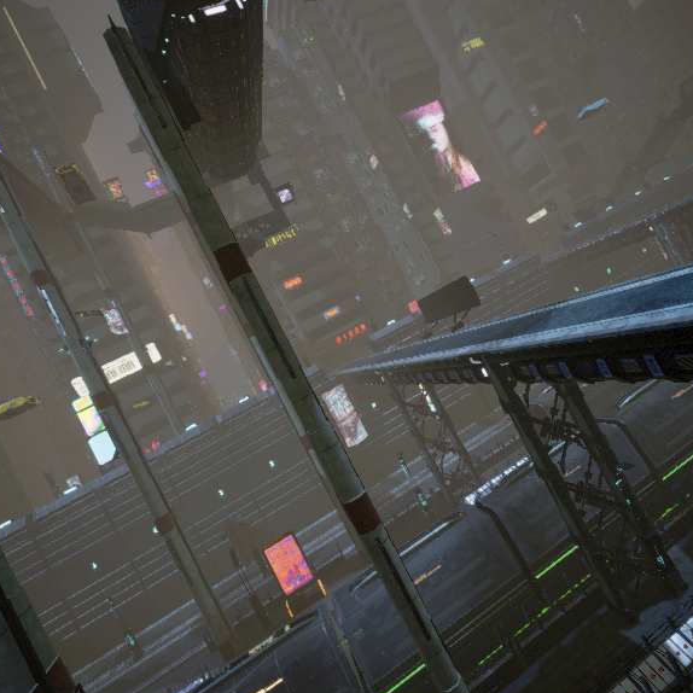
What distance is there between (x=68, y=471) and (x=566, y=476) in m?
80.1

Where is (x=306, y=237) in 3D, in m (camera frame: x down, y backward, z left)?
(-14.97, -52.35, 5.59)

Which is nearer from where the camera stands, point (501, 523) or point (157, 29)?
point (157, 29)

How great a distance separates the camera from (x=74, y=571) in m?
34.5

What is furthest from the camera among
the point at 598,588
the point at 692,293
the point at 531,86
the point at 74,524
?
the point at 531,86

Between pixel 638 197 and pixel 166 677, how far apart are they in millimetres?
72880

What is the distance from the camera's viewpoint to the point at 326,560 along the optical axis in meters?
29.0

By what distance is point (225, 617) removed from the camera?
2605 cm

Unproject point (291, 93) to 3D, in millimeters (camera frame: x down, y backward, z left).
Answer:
(-36835, -55188, 8048)

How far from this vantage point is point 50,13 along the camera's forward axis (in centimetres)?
5321

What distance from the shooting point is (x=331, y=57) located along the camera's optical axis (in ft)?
200

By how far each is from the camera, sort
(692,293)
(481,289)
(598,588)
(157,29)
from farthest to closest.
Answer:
(481,289) > (598,588) > (157,29) > (692,293)

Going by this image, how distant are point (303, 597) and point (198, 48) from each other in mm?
31157

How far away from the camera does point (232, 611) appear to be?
101 feet

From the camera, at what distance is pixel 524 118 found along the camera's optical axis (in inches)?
2911

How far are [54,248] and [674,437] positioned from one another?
59478mm

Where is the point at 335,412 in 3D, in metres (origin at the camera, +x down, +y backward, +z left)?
(6.89, -40.80, 1.26)

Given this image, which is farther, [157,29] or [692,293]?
[157,29]

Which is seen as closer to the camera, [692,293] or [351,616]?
[692,293]

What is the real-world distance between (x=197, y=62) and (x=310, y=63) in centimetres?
5244

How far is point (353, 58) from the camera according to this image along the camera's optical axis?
6001cm

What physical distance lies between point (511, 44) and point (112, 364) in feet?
286

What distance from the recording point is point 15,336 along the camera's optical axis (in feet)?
224
